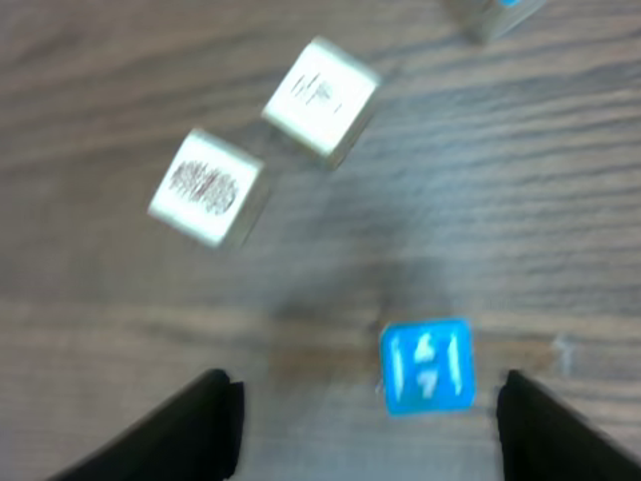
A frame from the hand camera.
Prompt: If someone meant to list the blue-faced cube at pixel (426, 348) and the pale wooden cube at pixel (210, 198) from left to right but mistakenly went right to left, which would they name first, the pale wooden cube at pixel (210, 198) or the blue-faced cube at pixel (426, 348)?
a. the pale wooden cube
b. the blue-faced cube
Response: b. the blue-faced cube

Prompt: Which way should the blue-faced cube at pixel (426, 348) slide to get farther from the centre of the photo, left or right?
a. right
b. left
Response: a. right

